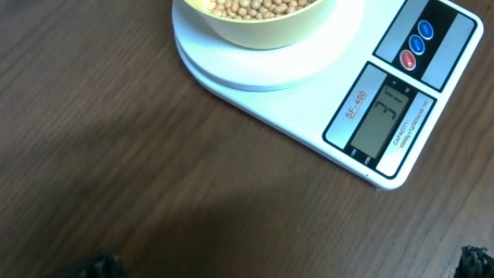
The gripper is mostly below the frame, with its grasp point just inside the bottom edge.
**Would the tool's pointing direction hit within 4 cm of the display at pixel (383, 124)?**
no

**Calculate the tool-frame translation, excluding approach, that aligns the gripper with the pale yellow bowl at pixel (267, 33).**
left: 1.4 cm; up: 4.1 cm

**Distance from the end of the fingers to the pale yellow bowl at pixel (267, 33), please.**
about 15.7 cm

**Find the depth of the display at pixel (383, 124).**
about 24.0 cm

